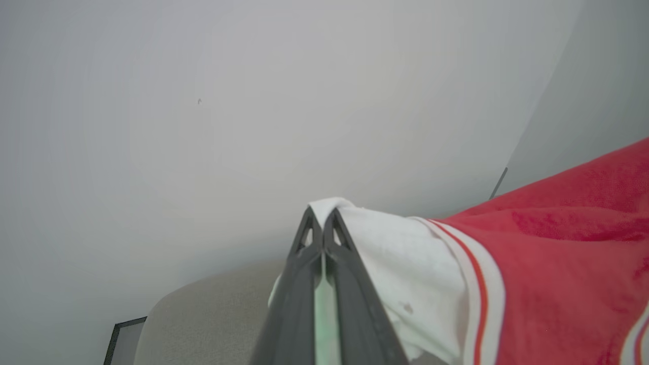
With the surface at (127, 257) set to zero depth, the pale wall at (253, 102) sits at -0.156 metres.
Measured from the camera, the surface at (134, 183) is 0.455 metres away.
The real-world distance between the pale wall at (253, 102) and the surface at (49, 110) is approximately 0.299 metres.
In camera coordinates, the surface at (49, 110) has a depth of 0.346 metres.
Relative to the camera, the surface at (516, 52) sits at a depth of 0.464 metres.
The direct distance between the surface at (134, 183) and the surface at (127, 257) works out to 0.237 metres.
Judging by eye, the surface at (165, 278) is 0.641 metres from the camera.
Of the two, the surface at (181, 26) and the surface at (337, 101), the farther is the surface at (337, 101).
